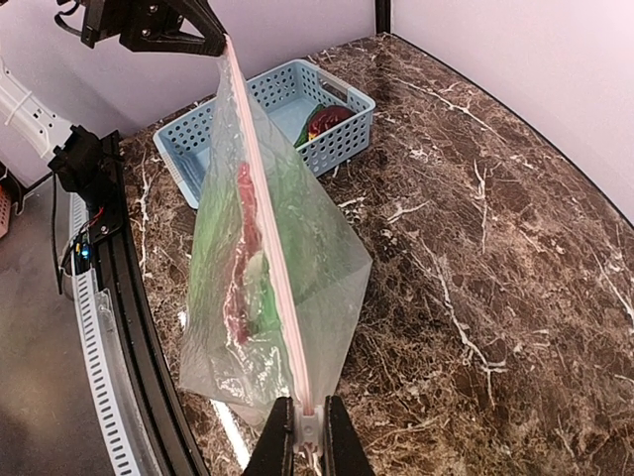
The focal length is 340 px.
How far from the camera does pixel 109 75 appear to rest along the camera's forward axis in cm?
56.9

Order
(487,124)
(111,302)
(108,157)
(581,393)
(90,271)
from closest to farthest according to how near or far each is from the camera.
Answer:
(581,393), (111,302), (90,271), (487,124), (108,157)

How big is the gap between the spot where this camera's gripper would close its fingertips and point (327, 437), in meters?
0.022

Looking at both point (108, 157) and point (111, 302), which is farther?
point (108, 157)

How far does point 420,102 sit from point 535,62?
23.7 centimetres

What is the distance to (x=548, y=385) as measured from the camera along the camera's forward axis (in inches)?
11.94

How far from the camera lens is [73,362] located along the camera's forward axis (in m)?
0.388

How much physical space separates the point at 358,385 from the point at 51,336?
0.462 metres

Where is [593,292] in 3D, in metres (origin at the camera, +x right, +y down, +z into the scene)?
(0.392, 0.073, 0.347)

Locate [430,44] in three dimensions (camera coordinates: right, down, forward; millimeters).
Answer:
(287, -455, 672)

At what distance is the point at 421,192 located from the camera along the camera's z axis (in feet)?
1.531

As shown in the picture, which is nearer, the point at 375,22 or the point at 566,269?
the point at 566,269

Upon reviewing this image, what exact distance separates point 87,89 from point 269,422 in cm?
75.6

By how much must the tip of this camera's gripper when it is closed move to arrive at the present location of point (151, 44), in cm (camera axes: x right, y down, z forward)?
(-11.8, -19.8, 11.4)

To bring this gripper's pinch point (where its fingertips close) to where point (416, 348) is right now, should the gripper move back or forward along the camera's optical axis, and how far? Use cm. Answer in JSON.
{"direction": "forward", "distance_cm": 26.2}

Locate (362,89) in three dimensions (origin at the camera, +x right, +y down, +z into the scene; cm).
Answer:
(10.5, -28.9, 61.1)

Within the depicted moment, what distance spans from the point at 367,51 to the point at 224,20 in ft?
1.077

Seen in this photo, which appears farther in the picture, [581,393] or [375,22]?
[375,22]

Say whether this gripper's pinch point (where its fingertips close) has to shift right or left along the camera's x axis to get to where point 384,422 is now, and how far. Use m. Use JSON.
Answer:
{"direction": "right", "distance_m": 0.081}

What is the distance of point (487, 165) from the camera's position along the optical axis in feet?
1.573

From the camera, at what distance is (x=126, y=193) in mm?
549

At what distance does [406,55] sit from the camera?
67.3 centimetres

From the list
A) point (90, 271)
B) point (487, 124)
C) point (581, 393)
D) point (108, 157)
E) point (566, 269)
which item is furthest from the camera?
point (108, 157)

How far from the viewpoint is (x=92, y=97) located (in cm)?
58.2

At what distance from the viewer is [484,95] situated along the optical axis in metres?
0.571

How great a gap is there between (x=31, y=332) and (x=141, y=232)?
0.267 metres

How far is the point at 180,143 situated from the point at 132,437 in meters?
0.452
